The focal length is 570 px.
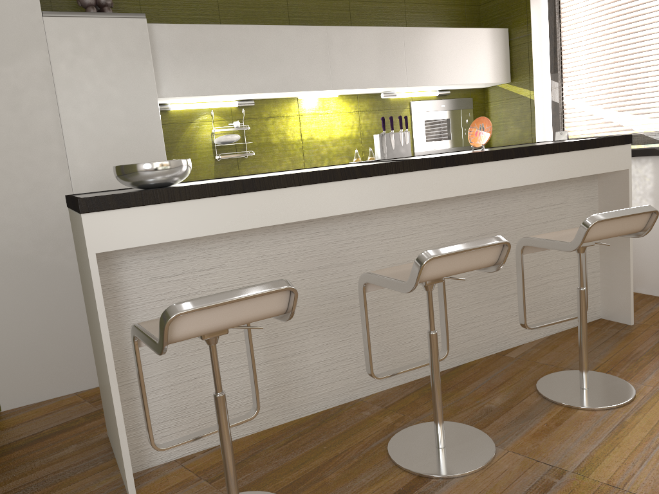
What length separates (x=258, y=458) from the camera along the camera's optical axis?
7.68 feet

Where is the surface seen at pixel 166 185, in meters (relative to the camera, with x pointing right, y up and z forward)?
(-0.66, 0.25, 2.32)

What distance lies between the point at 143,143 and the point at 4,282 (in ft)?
3.46

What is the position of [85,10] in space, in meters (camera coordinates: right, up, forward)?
(-1.40, 1.36, 3.28)

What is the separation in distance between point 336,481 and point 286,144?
8.82 feet

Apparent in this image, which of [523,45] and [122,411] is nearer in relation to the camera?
[122,411]

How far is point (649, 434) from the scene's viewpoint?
7.28 ft

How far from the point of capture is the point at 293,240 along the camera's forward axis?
2556 mm

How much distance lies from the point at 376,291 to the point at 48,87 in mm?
2051

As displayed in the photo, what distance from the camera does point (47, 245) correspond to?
3.12 meters

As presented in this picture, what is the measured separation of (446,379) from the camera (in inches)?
115

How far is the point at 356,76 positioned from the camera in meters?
4.07

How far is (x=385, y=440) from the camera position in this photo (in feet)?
7.81

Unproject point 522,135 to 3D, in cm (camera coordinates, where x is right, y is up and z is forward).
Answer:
(161, 93, 476)

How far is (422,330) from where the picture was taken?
116 inches

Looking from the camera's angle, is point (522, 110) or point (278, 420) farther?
point (522, 110)

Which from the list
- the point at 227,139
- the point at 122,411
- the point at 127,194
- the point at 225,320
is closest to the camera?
the point at 225,320

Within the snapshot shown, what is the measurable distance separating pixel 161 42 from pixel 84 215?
1.86 m

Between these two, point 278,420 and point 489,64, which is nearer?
point 278,420

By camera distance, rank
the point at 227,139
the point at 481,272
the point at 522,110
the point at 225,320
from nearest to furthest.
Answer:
the point at 225,320 → the point at 481,272 → the point at 227,139 → the point at 522,110

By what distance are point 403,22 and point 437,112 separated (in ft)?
2.56

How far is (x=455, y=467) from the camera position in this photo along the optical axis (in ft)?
6.91

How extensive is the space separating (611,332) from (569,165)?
3.45ft
